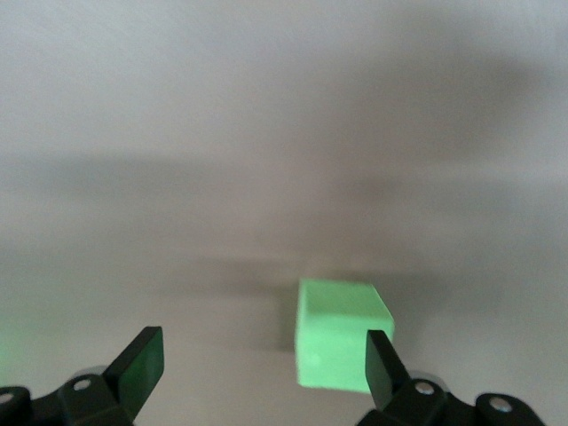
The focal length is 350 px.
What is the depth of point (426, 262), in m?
0.281
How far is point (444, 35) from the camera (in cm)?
22.8
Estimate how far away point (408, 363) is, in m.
0.315
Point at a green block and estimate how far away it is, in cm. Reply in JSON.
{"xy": [338, 311], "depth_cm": 23.2}
